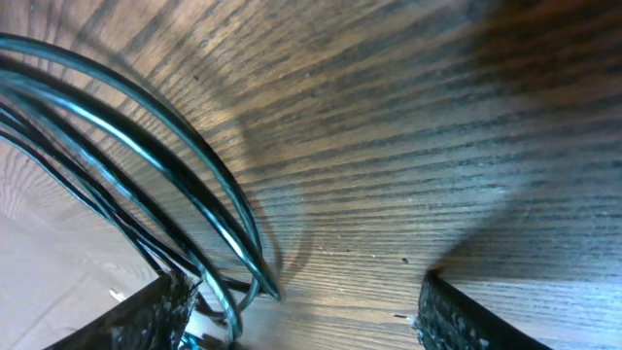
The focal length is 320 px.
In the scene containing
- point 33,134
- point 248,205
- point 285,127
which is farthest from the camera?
point 33,134

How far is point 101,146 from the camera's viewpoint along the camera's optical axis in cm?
14.1

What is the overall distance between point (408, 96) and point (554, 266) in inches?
2.03

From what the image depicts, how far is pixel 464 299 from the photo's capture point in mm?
75

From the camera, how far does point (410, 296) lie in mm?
108

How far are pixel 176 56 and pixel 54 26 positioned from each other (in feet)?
0.15

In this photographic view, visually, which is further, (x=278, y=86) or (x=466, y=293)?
(x=466, y=293)

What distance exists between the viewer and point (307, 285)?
14.6 cm

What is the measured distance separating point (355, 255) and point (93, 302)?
916 millimetres

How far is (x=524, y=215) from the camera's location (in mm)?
63

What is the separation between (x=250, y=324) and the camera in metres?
0.28

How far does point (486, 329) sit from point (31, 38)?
152 millimetres

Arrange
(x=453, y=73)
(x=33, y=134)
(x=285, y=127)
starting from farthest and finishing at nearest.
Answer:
(x=33, y=134) → (x=285, y=127) → (x=453, y=73)

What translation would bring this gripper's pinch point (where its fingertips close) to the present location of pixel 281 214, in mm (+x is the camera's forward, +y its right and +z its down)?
(14, -9, -21)

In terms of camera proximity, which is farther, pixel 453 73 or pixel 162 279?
pixel 162 279

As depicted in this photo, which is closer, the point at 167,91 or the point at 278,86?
the point at 278,86

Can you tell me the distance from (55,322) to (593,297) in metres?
0.97

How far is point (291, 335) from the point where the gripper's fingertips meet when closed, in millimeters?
165

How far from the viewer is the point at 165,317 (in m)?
0.08

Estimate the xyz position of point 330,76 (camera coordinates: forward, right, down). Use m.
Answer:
(0.060, 0.004, -0.019)

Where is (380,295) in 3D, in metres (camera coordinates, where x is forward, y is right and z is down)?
(0.118, 0.027, 0.046)

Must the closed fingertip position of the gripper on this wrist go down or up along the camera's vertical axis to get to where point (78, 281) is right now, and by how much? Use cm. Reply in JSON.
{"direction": "down", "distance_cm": 23.0}

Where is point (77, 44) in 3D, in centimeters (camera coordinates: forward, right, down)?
(9.2, -6.8, -3.8)

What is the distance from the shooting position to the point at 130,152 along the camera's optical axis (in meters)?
0.13

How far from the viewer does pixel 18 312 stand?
690mm

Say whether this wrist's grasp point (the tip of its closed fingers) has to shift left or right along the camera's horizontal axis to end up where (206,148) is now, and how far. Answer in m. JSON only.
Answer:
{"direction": "left", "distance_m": 0.031}
